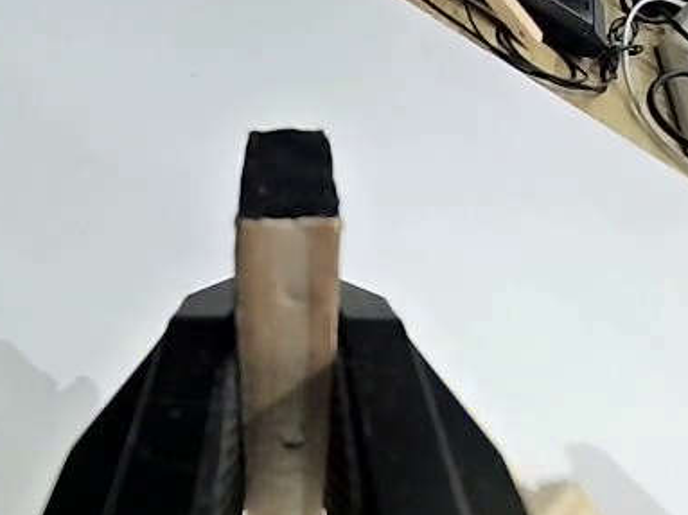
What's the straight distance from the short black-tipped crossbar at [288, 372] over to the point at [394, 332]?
0.015 m.
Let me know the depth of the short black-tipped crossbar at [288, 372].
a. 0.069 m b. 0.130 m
a. 0.069 m
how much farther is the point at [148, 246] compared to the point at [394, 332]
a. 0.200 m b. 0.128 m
b. 0.128 m
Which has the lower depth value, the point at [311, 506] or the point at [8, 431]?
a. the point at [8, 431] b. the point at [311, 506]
b. the point at [311, 506]
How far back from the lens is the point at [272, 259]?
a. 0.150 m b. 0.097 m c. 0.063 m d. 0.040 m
c. 0.063 m
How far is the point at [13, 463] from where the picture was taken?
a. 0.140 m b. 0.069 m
a. 0.140 m
